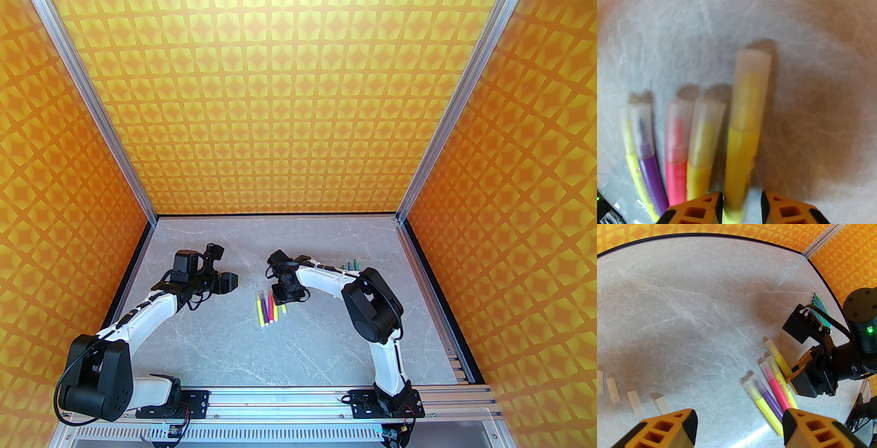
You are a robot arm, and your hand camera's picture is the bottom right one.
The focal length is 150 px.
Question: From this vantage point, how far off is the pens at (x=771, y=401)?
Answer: 0.228 metres.

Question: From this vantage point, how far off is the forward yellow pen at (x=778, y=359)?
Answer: 0.268 metres.

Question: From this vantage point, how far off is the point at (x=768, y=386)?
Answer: 0.251 metres.

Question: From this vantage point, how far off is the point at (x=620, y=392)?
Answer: 0.148 metres.

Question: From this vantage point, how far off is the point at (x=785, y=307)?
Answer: 0.349 metres.

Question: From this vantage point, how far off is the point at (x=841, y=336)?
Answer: 0.457 metres.

